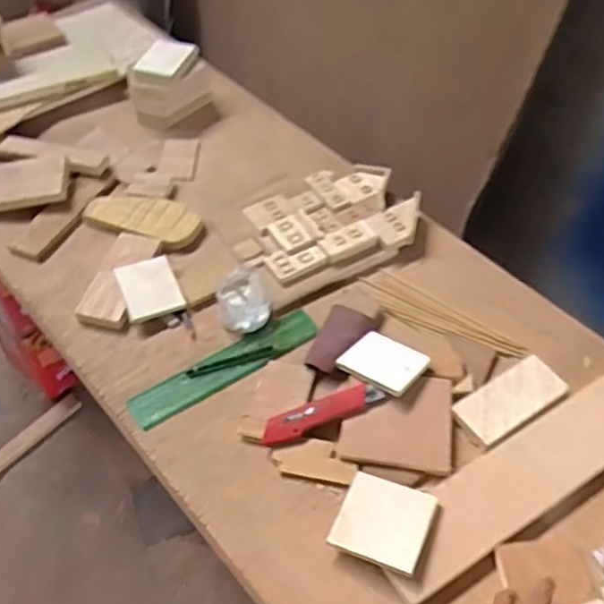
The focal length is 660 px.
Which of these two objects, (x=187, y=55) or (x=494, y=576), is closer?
(x=494, y=576)

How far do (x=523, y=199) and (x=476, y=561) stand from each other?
784mm

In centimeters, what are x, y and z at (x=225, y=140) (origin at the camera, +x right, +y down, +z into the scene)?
(-12.5, -26.2, 107.4)

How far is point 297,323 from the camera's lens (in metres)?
0.86

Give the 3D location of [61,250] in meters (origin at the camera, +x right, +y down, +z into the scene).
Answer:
(-0.340, -0.073, 0.936)

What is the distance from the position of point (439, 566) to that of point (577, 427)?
23.3cm

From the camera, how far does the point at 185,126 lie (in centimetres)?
109.7

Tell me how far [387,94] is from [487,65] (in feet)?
0.74

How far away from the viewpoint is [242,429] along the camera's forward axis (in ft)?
2.52

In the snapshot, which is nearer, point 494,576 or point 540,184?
point 494,576

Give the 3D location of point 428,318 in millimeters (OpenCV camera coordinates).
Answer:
(164, 21, 865)

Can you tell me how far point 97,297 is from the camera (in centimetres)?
86.6

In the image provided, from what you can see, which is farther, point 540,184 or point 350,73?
point 350,73

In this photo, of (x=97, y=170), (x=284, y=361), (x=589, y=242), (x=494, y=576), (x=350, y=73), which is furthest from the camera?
(x=350, y=73)

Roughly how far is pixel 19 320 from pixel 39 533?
48.1 cm

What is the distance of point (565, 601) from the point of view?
62.9 centimetres

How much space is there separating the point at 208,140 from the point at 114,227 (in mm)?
235

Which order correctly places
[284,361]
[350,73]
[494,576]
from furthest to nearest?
[350,73] → [284,361] → [494,576]

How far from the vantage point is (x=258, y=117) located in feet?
3.54

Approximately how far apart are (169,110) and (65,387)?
819 millimetres

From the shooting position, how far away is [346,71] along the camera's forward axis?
1.35 m

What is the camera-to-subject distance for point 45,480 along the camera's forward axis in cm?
152.3

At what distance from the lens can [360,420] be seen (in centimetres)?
75.8
